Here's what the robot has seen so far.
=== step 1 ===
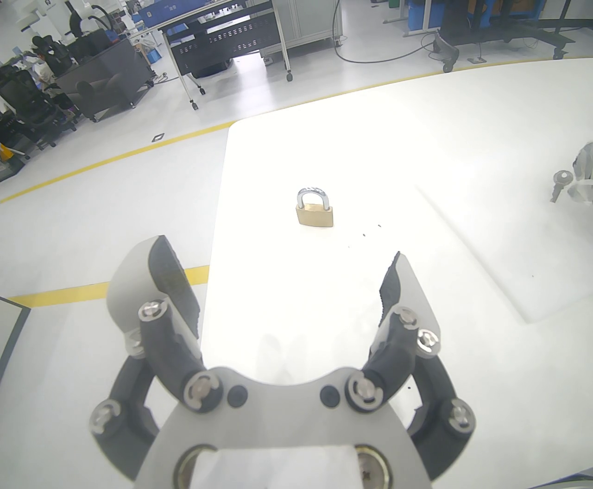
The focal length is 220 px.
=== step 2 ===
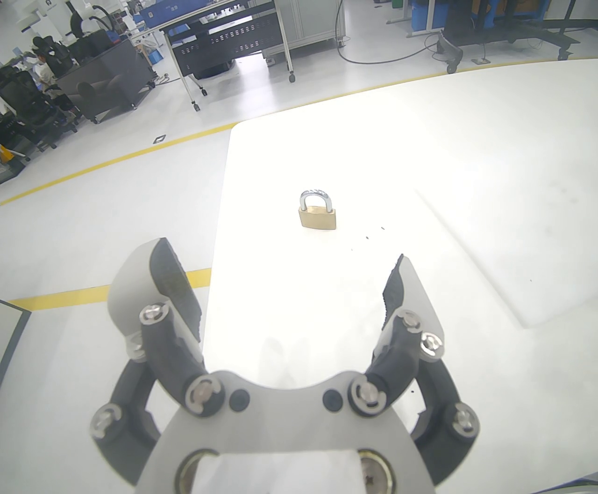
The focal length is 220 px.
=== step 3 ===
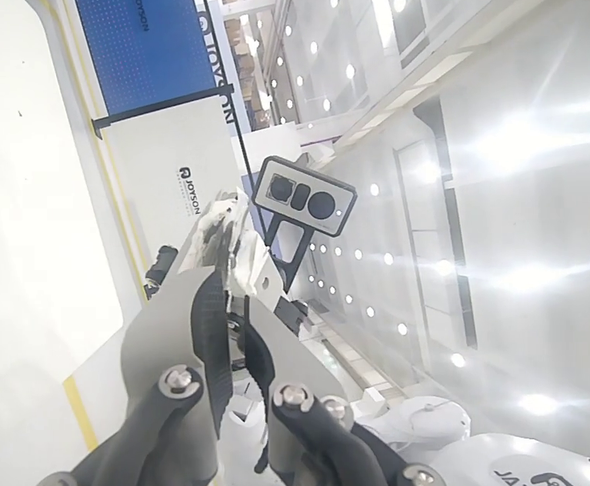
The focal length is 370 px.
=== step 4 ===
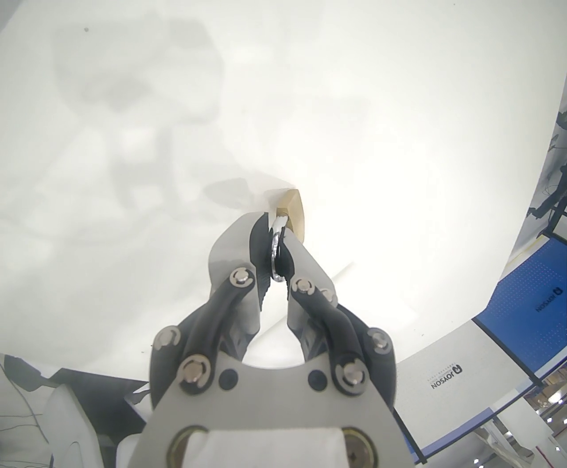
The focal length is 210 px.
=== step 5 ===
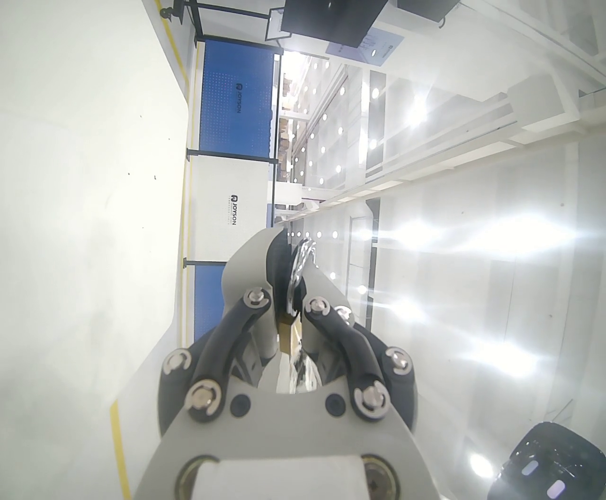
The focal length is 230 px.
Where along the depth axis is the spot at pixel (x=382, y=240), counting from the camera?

The distance from the camera to the spot at pixel (x=382, y=240) is 432.3 centimetres.

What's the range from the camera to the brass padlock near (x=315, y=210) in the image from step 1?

Looking through the camera, the brass padlock near (x=315, y=210) in the image from step 1 is about 26.8 centimetres away.

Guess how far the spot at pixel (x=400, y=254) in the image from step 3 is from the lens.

The distance from the camera to the spot at pixel (x=400, y=254) in the image from step 3 comes out to 571.3 centimetres.

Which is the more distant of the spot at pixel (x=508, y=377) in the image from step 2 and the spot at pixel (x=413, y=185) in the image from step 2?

Looking at the spot at pixel (x=508, y=377) in the image from step 2 and the spot at pixel (x=413, y=185) in the image from step 2, the one further back is the spot at pixel (x=413, y=185) in the image from step 2.

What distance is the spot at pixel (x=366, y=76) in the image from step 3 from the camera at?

The z-distance from the camera to the spot at pixel (x=366, y=76) in the image from step 3 is 532.6 centimetres.

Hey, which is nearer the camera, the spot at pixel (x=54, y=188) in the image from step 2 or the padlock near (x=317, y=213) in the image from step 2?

Checking the spot at pixel (x=54, y=188) in the image from step 2 against the padlock near (x=317, y=213) in the image from step 2, the one with less depth is the padlock near (x=317, y=213) in the image from step 2.

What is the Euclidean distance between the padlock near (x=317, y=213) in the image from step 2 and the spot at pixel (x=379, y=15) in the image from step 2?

The actual distance between the padlock near (x=317, y=213) in the image from step 2 and the spot at pixel (x=379, y=15) in the image from step 2 is close to 419.6 centimetres.

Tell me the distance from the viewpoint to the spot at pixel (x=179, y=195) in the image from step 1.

The z-distance from the camera to the spot at pixel (x=179, y=195) in the image from step 1 is 146.6 centimetres.

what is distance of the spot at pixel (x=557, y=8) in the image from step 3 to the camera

Measured from the camera, the spot at pixel (x=557, y=8) in the image from step 3 is 299.2 centimetres away.

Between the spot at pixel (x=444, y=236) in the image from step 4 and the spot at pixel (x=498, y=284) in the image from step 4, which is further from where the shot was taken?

For the spot at pixel (x=498, y=284) in the image from step 4 versus the spot at pixel (x=444, y=236) in the image from step 4, the deeper object is the spot at pixel (x=498, y=284) in the image from step 4.

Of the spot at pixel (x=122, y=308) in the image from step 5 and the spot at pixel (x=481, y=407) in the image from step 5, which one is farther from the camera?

Ranking the spot at pixel (x=481, y=407) in the image from step 5 and the spot at pixel (x=122, y=308) in the image from step 5 by depth, the farther comes out as the spot at pixel (x=481, y=407) in the image from step 5.

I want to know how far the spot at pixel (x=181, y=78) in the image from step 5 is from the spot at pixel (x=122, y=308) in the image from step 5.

The straight-line distance between the spot at pixel (x=181, y=78) in the image from step 5 and the spot at pixel (x=122, y=308) in the image from step 5 is 304.3 centimetres.

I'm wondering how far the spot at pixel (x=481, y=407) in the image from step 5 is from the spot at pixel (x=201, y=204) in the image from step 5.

distance from the spot at pixel (x=201, y=204) in the image from step 5 to the spot at pixel (x=481, y=407) in the image from step 5 is roughly 436.8 centimetres

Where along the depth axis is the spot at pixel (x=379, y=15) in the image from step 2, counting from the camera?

The distance from the camera to the spot at pixel (x=379, y=15) in the image from step 2 comes out to 281.3 centimetres.

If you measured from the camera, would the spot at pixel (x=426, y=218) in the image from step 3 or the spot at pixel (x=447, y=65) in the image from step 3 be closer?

Between the spot at pixel (x=426, y=218) in the image from step 3 and the spot at pixel (x=447, y=65) in the image from step 3, the one more in the foreground is the spot at pixel (x=447, y=65) in the image from step 3.

